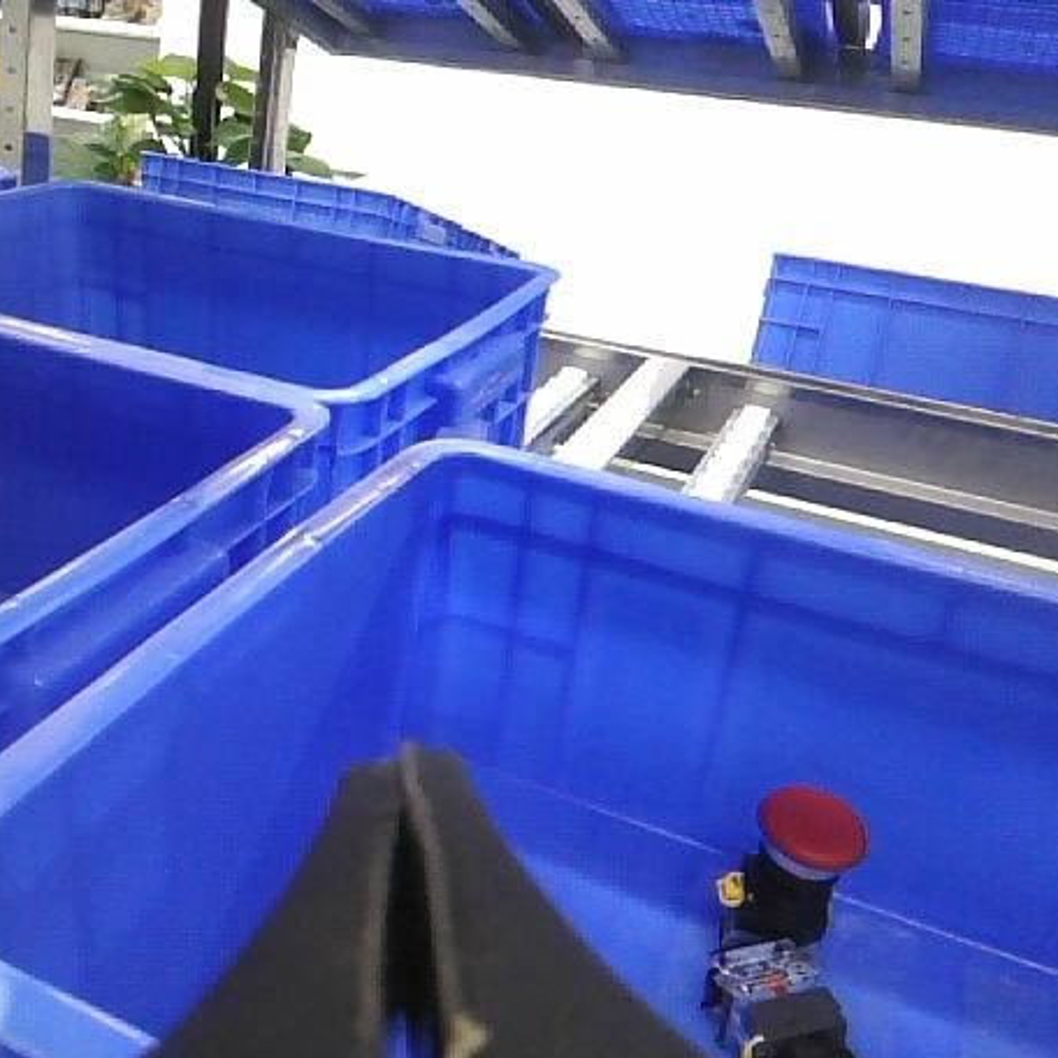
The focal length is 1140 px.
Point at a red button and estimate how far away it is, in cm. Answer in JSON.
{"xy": [808, 824], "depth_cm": 41.4}
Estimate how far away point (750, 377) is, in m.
1.104
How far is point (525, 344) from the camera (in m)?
0.736
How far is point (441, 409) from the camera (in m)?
0.626
